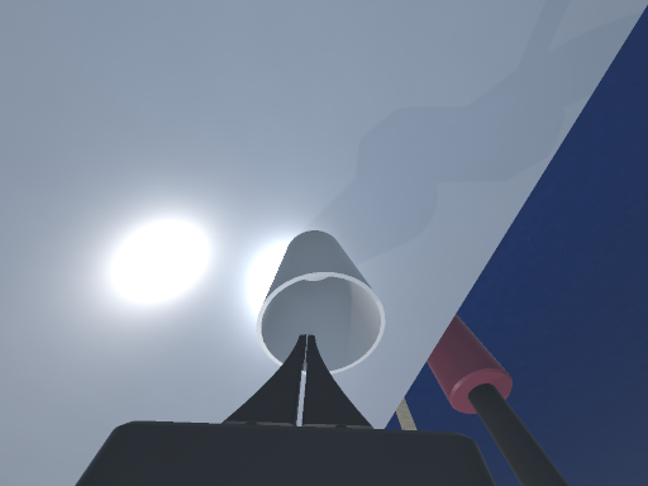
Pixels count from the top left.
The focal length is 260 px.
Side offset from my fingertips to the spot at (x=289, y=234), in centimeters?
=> Maybe 2.7 centimeters left.
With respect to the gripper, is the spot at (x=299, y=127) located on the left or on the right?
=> Left for the spot at (x=299, y=127).
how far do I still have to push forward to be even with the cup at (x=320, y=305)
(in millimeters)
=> 81 millimeters ahead.
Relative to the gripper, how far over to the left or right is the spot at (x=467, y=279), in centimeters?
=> I'd say 17.8 centimeters right.
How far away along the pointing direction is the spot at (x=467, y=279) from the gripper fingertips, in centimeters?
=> 14.1 centimeters in the pointing direction.
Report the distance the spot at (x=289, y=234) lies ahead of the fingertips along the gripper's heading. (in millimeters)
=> The spot at (x=289, y=234): 125 millimeters.
